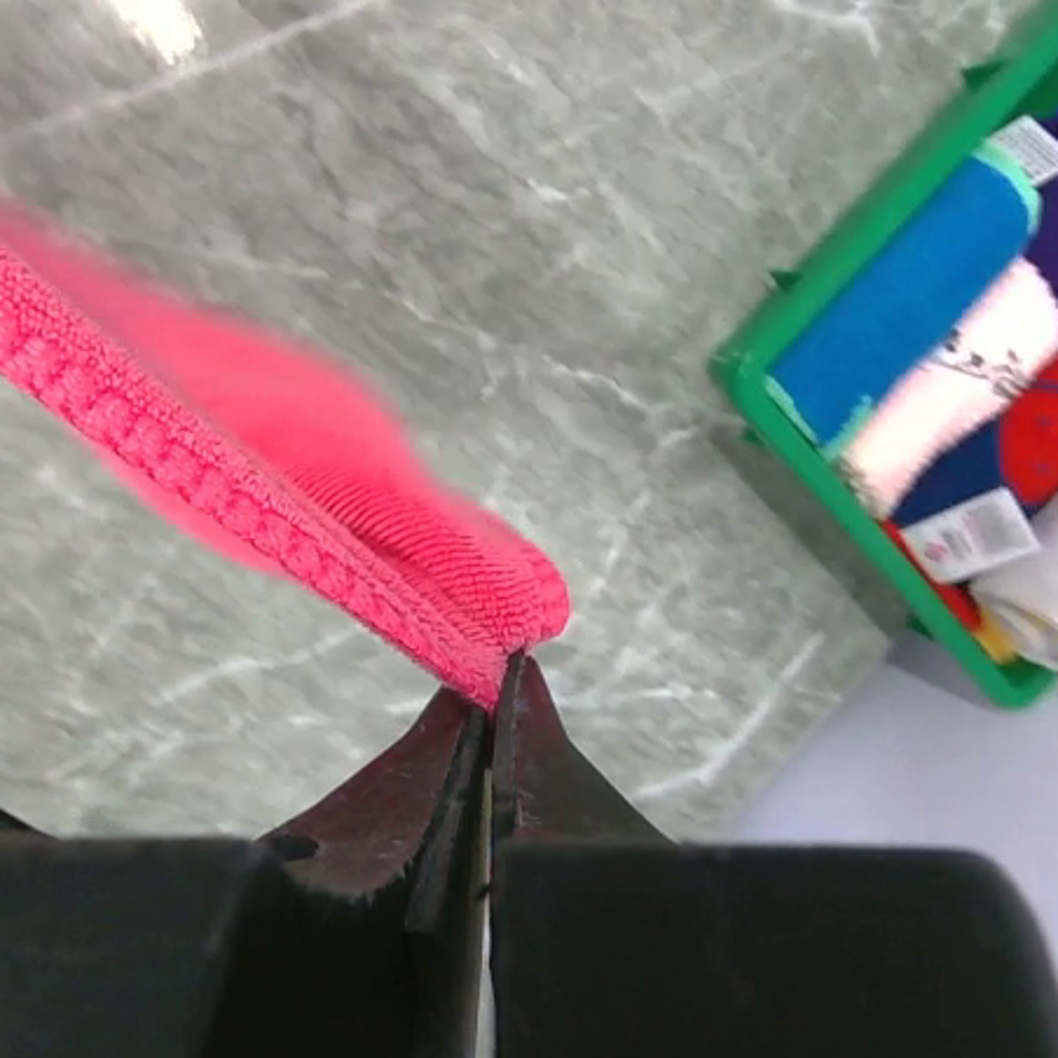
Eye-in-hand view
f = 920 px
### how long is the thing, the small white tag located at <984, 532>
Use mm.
approx. 48 mm

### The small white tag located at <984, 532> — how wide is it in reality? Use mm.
approx. 30 mm

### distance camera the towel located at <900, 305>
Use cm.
approx. 37.4 cm

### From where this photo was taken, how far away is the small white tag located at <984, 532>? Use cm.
approx. 39.9 cm

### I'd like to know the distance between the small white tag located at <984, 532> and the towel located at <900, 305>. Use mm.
approx. 106 mm

